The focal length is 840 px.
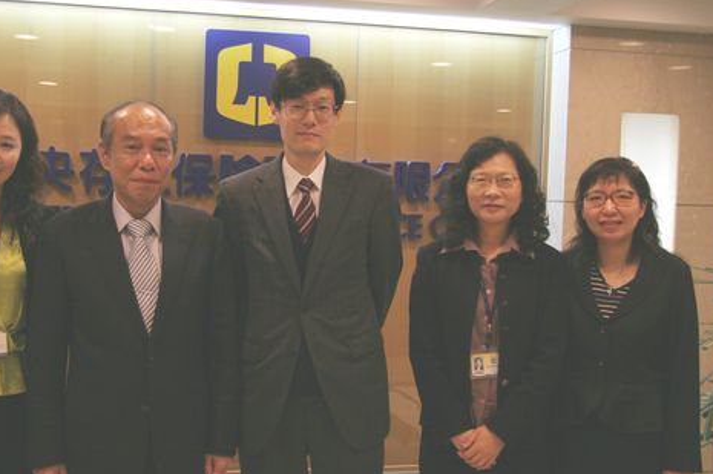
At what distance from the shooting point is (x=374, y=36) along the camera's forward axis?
16.2 feet

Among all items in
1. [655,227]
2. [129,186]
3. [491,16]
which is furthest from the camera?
[491,16]

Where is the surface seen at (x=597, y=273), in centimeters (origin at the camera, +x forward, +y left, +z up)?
(286, -80, -12)

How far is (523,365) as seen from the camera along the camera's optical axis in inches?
107

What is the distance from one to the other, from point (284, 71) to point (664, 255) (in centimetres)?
140

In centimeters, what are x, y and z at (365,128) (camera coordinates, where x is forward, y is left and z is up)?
(496, -5, 64)

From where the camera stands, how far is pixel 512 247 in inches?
110

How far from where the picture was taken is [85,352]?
7.60ft

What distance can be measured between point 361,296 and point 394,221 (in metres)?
0.28

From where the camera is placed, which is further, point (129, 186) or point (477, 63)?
point (477, 63)

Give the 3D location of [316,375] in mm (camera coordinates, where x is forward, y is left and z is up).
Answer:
(2528, 121, -416)

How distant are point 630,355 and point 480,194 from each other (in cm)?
70

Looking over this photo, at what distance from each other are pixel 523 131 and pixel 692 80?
1.00 m

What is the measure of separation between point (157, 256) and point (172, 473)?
2.03 feet

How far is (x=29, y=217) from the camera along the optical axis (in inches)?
100

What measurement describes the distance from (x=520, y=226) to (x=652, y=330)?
53 centimetres

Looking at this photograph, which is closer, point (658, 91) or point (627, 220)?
point (627, 220)

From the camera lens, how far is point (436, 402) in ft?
8.80

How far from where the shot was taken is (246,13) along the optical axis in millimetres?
4693

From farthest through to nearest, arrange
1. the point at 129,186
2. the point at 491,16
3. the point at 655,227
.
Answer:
the point at 491,16 > the point at 655,227 > the point at 129,186

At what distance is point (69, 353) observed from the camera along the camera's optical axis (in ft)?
7.83

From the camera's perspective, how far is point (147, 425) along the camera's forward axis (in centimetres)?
234

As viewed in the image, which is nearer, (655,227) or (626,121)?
(655,227)
